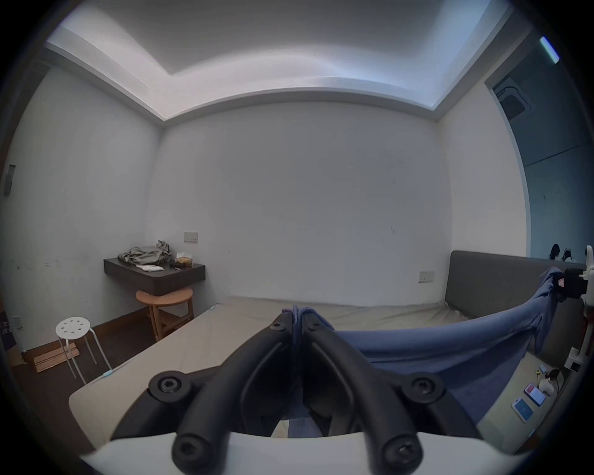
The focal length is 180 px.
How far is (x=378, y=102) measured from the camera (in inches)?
48.67

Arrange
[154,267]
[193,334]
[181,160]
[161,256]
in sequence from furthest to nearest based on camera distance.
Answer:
1. [181,160]
2. [161,256]
3. [154,267]
4. [193,334]

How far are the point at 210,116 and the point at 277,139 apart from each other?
35.31 inches

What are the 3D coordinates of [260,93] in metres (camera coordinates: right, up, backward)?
(-0.350, 1.353, -1.259)

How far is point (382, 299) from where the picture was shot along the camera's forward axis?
131.4cm

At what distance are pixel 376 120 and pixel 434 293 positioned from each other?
1.707 m

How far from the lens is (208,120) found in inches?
57.66

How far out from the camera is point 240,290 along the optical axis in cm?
144.3

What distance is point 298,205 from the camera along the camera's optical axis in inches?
54.73

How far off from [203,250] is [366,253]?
4.707 ft

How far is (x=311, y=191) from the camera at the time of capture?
1379 millimetres

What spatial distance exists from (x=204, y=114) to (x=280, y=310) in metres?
2.119

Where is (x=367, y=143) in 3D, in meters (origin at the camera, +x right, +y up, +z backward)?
(0.614, 0.832, -1.324)

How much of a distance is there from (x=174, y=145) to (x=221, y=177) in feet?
2.844

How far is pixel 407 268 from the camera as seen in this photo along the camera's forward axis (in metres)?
1.293

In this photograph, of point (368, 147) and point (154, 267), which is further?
point (368, 147)

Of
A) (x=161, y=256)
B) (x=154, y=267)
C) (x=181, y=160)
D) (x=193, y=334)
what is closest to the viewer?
(x=193, y=334)

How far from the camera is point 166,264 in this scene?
1277 mm

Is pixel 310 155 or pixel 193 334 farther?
pixel 310 155

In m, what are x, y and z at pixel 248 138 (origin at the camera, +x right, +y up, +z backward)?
(-0.452, 0.929, -1.428)

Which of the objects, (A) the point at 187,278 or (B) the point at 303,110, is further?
(B) the point at 303,110

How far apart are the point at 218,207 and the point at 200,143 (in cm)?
77.1

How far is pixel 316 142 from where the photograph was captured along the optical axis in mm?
1369
